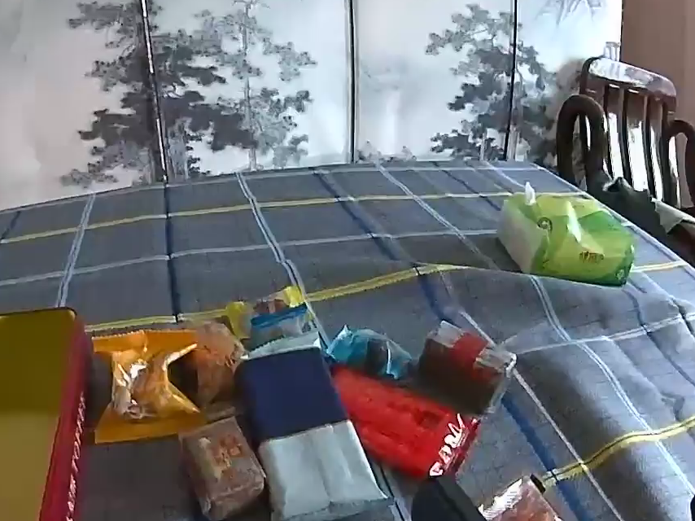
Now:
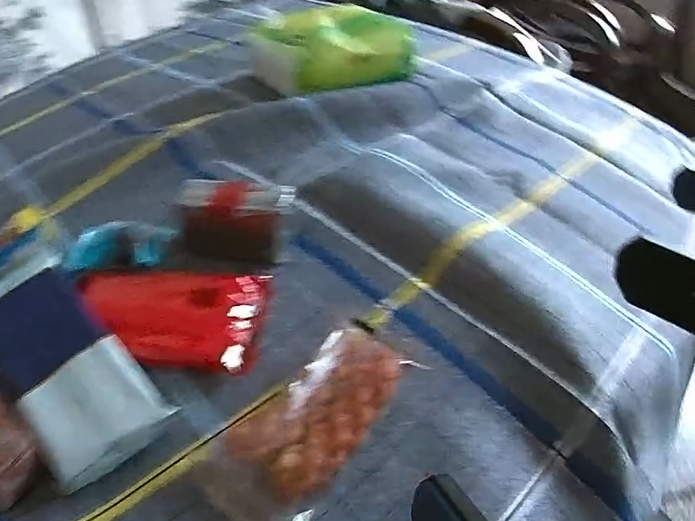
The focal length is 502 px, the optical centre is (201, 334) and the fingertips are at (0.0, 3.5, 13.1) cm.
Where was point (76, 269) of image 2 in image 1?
[330, 358]
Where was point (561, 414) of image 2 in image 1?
out of view
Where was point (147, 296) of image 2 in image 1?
[382, 401]
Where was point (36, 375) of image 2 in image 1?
[284, 428]
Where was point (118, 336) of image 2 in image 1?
[353, 424]
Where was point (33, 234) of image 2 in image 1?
[295, 312]
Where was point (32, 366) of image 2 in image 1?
[283, 420]
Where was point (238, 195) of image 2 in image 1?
[475, 348]
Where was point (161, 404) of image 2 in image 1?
[378, 488]
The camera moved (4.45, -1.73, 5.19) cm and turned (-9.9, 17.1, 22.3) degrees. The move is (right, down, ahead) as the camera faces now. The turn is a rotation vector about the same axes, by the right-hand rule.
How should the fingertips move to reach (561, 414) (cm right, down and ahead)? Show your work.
In image 1: out of view, so can't triangulate
Depth by eye ≈ 16.2 cm
Right of the camera ≈ 14.5 cm
Down from the camera ≈ 3.2 cm
Offset = (right, down, depth) - fingertips = (14.5, 3.2, 16.2) - (0.0, 3.5, 13.1) = (14.5, -0.3, 3.1) cm
Between the fingers? no
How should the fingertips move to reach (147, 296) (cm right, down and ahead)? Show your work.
In image 1: (382, 401)
Lens distortion: too large to triangulate
Depth by eye ≈ 23.5 cm
Right of the camera = (x - centre x) × depth / focal length = (147 - 201) × 23.5 / 502 = -2.5 cm
Down from the camera = (y - centre y) × depth / focal length = (296 - 334) × 23.5 / 502 = -1.8 cm
Offset = (right, down, depth) - fingertips = (-2.5, -1.8, 23.5) - (0.0, 3.5, 13.1) = (-2.5, -5.3, 10.4) cm
Between the fingers? no
